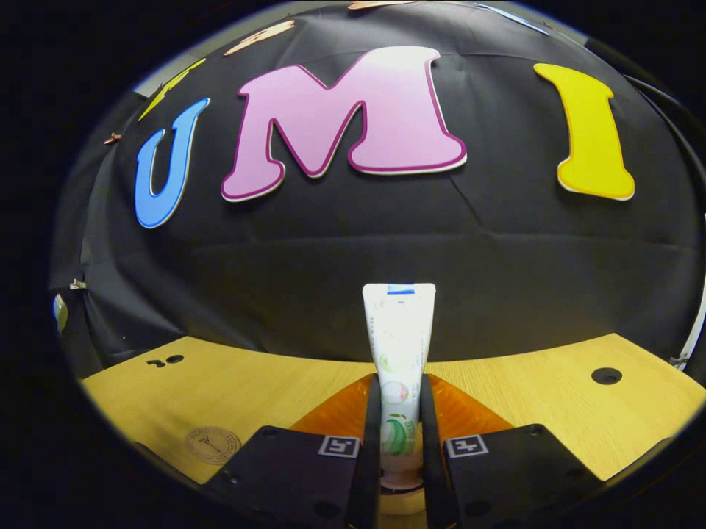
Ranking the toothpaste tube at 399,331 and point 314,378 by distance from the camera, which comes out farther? Point 314,378.
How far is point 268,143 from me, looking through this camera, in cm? 30.0 cm.
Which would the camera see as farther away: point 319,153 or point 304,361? Point 304,361.
